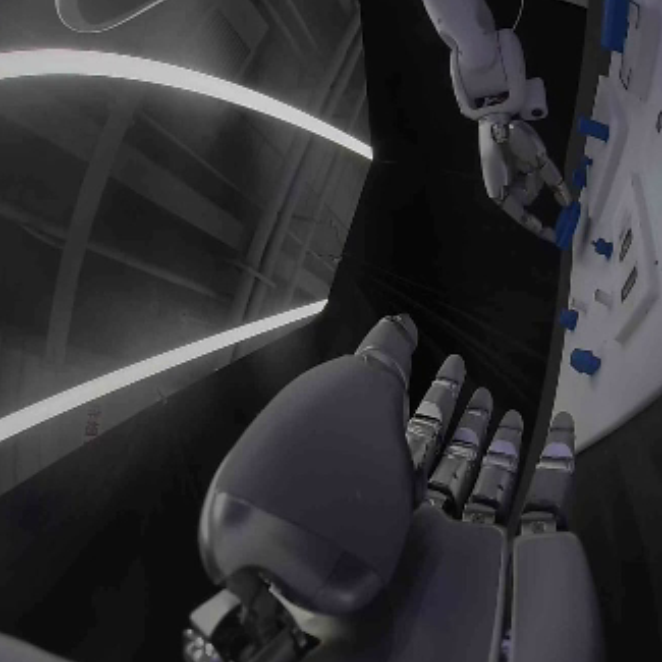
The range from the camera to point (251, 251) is 247 cm.
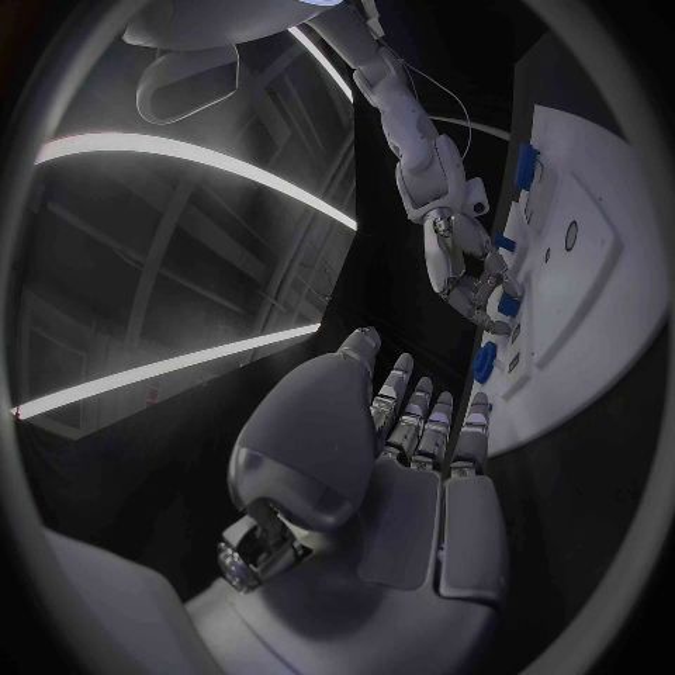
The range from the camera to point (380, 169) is 127 cm.
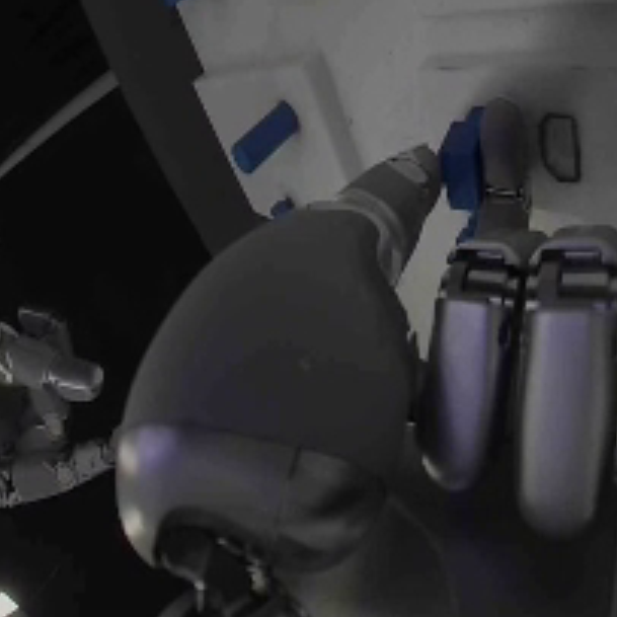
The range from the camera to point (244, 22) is 22 cm.
